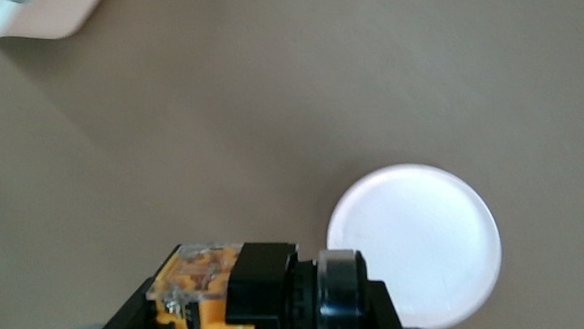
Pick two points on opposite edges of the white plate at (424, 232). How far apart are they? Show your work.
Physical size ≈ 18.8 cm
Opposite edges: (362, 178), (482, 302)
Size in pixels = √((482 - 362)² + (302 - 178)²) = 173 px
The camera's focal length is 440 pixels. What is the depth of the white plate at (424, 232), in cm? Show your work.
Depth = focal length × physical size / size in pixels = 440 × 18.8 / 173 = 47.8 cm
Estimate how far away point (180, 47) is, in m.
0.533
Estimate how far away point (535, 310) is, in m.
0.484
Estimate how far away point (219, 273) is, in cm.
13.9
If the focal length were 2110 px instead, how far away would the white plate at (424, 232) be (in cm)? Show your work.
Depth = focal length × physical size / size in pixels = 2110 × 18.8 / 173 = 229.3 cm
